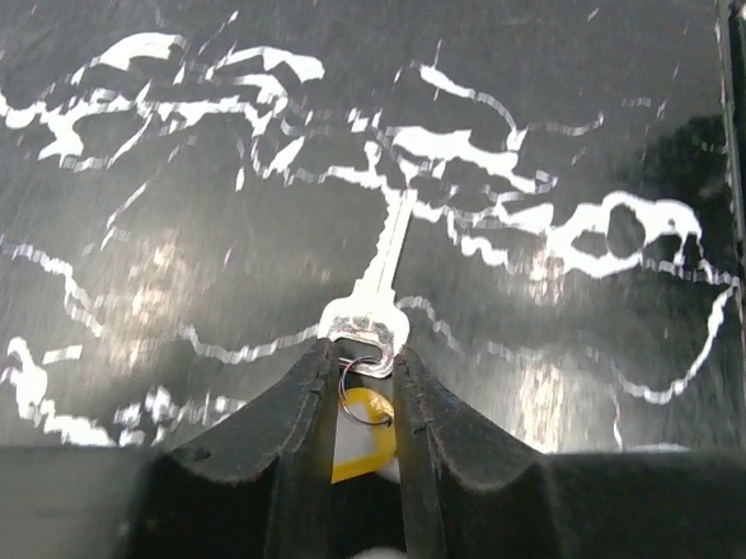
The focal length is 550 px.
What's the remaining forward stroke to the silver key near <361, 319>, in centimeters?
Around 1.2 cm to go.
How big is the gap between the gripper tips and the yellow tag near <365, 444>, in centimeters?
About 2.4 cm.
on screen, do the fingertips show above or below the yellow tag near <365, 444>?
In the 2D image, the fingertips are above the yellow tag near <365, 444>.
